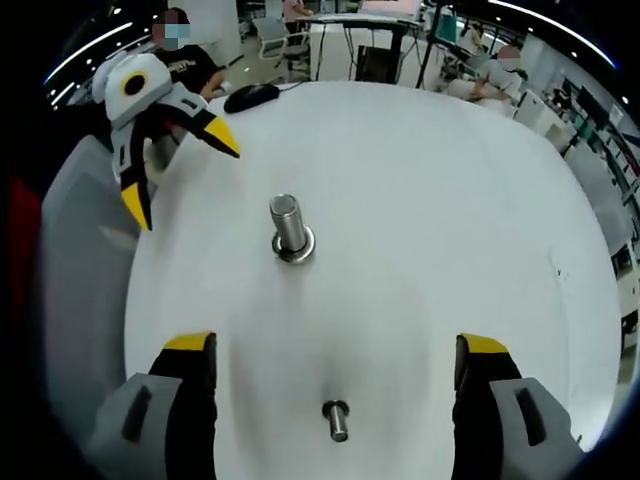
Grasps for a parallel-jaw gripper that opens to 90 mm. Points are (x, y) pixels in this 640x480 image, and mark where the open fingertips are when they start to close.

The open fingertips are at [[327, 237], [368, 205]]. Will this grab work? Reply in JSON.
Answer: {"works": false, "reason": "misses"}

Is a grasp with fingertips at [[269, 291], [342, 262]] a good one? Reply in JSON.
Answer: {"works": false, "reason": "misses"}

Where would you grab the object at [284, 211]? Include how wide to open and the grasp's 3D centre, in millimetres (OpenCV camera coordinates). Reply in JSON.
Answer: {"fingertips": [[264, 237], [316, 222]], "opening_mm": 41, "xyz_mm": [-27, -11, 154]}

